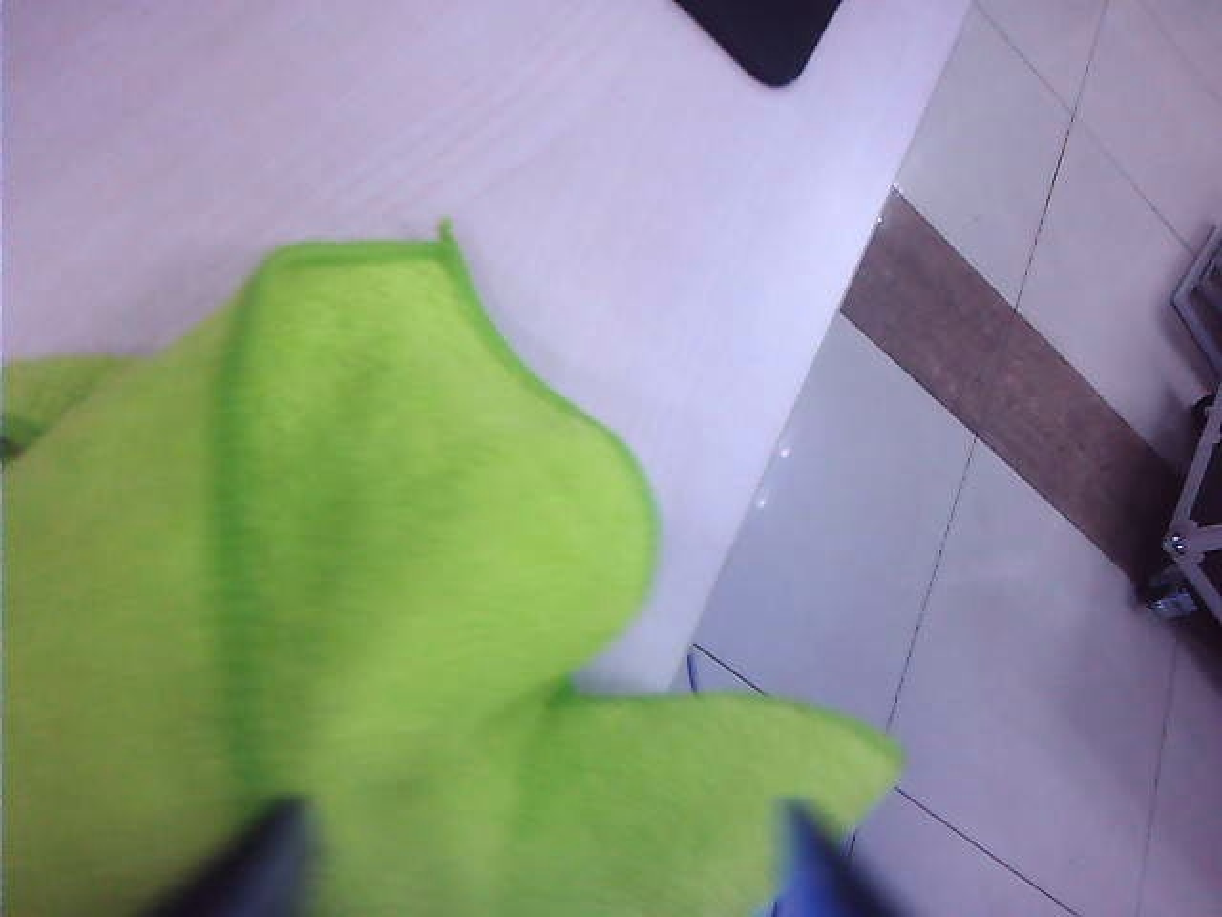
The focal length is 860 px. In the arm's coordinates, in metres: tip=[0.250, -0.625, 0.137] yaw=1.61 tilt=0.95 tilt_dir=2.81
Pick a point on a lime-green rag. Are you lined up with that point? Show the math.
Lime-green rag: pixel (319, 549)
Where the gripper would land, going straight down: (382, 791)
Error right in the image ≈ -0.017 m
Error up in the image ≈ 0.044 m
Image right, in the arm's axes = (cos(yaw), sin(yaw)) = (cos(1.61), sin(1.61)) = (-0.039, 0.999)
Image up, in the arm's axes = (-sin(yaw), cos(yaw)) = (-0.999, -0.039)
Move = error right · image right + error up · image up = -0.017 · (-0.039, 0.999) + 0.044 · (-0.999, -0.039) = (-0.043, -0.019) m
Target = tip + move = (0.250, -0.625) + (-0.043, -0.019) = (0.207, -0.644) m
Length of the move = √((-0.043)² + (-0.019)²) = 0.047 m
Lined up (within 0.02 m)? 0.047 ≥ 0.02, so no
